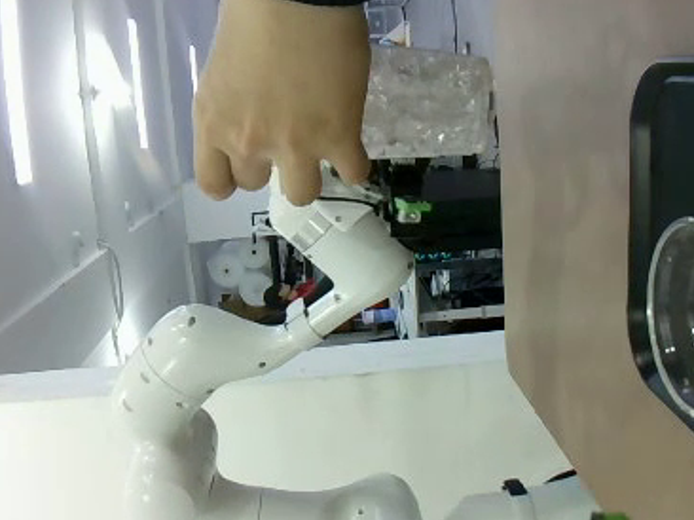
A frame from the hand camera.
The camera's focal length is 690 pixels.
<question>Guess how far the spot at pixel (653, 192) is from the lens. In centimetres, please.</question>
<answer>55.1</answer>
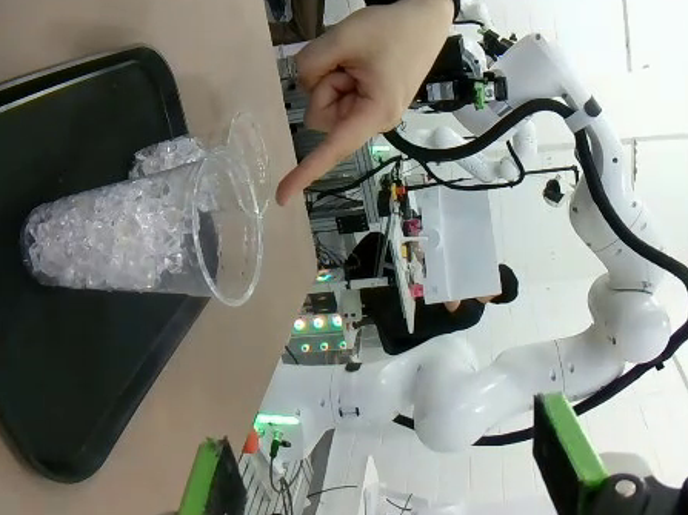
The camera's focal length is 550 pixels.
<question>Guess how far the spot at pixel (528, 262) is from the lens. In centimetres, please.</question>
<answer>440.5</answer>
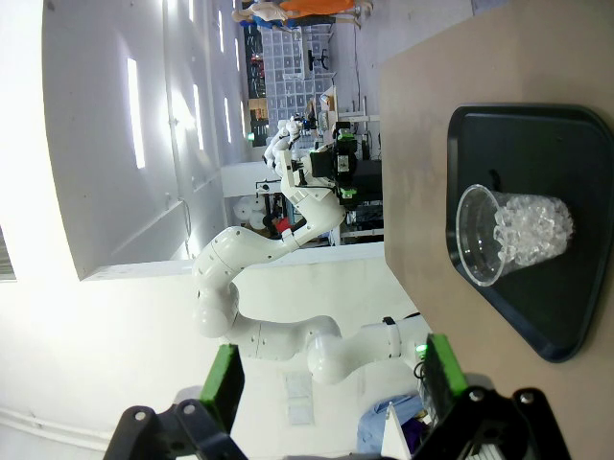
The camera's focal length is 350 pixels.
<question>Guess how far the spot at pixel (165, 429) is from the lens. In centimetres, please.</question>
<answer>9.1</answer>
